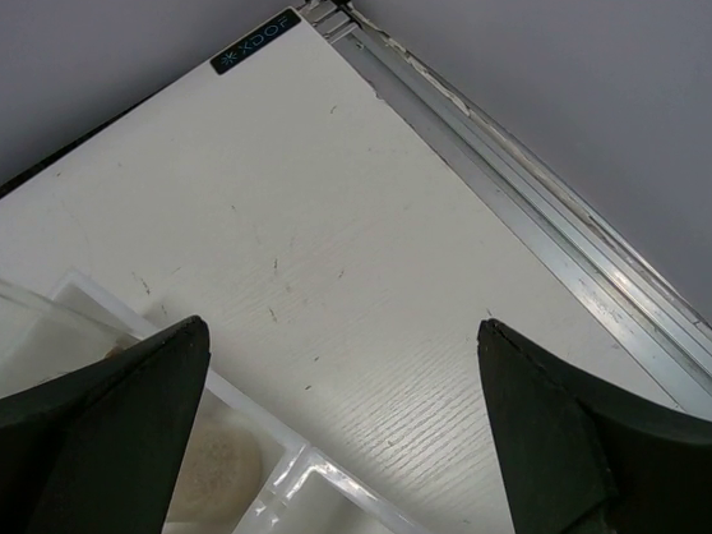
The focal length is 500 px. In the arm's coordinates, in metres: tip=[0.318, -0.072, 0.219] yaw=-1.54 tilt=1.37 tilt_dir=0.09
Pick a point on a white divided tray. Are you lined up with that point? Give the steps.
White divided tray: at (314, 521)
Going straight down, the gripper lands at: (444, 439)
Offset right in the image ≈ -0.074 m
Offset up in the image ≈ -0.050 m
Image right, in the arm's axes = (cos(yaw), sin(yaw)) = (cos(-1.54), sin(-1.54)) = (0.031, -1.000)
Image up, in the arm's axes = (-sin(yaw), cos(yaw)) = (1.000, 0.031)
Move = offset right * image right + offset up * image up = -0.074 * (0.031, -1.000) + (-0.050) * (1.000, 0.031) = (-0.052, 0.072) m
New position = tip + move = (0.318, -0.072) + (-0.052, 0.072) = (0.266, 0.000) m
Distance to move = sqrt((-0.052)^2 + 0.072^2) = 0.089 m
Lined up (within 0.02 m)? 0.089 >= 0.02, so no
